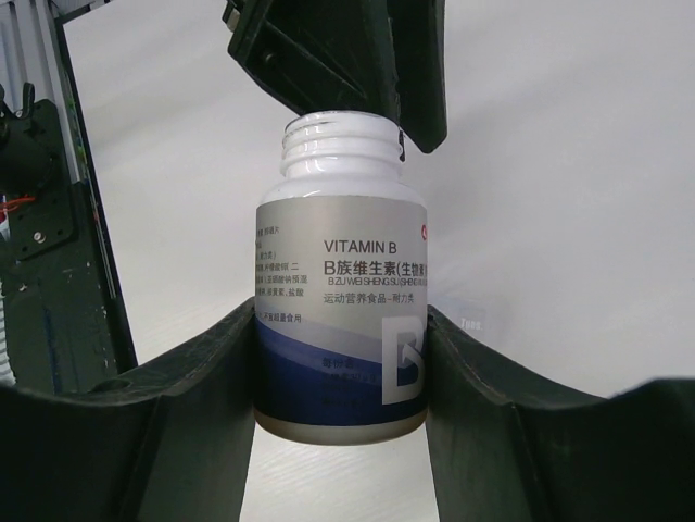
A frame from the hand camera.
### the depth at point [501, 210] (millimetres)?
Its depth is about 369 mm.

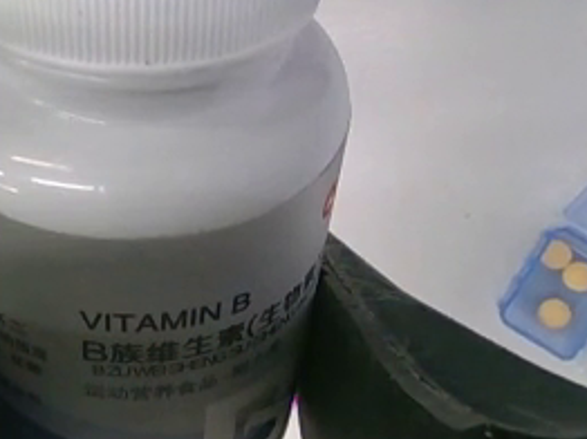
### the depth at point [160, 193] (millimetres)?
Its depth is about 83 mm.

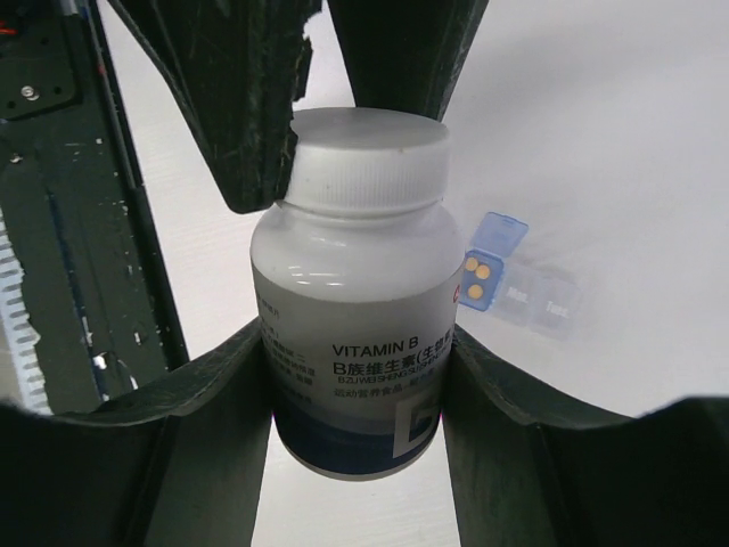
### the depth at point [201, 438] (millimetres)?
Its depth is about 81 mm.

